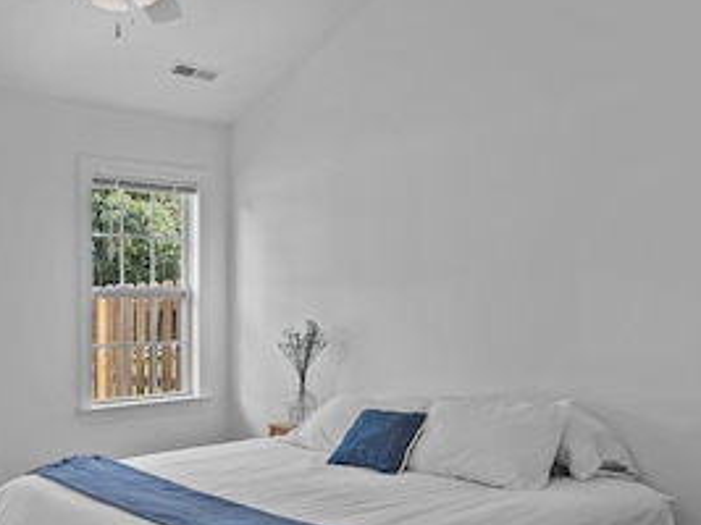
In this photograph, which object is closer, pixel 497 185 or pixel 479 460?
pixel 479 460

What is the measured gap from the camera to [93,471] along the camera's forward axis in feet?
11.2

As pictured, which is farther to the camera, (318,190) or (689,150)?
(318,190)

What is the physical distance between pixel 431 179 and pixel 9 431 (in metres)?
2.86

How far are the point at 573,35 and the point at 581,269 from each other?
107 centimetres

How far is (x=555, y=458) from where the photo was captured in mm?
3461

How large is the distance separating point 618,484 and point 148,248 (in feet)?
11.3

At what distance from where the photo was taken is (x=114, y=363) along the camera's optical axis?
5.36m

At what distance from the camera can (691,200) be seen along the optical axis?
3.48m

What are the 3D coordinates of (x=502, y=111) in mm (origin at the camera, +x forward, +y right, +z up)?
(4159, 752, 743)

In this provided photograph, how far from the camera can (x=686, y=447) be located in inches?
136

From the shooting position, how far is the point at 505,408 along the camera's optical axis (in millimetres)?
3639

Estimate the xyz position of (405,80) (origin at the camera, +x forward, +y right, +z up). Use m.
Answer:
(4.62, 0.30, 1.00)

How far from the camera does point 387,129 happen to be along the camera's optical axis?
4739 millimetres

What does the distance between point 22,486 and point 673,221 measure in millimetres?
2935

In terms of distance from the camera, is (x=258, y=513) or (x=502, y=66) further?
(x=502, y=66)

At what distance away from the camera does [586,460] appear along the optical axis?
3.43 metres

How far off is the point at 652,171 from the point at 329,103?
2.14m

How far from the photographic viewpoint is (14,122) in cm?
486

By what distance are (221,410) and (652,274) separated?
10.8 ft

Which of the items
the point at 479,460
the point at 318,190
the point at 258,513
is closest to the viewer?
the point at 258,513

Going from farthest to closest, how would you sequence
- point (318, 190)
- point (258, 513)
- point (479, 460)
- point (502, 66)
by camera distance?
point (318, 190), point (502, 66), point (479, 460), point (258, 513)

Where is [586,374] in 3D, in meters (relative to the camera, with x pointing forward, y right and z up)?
(3.79, 1.07, -0.51)
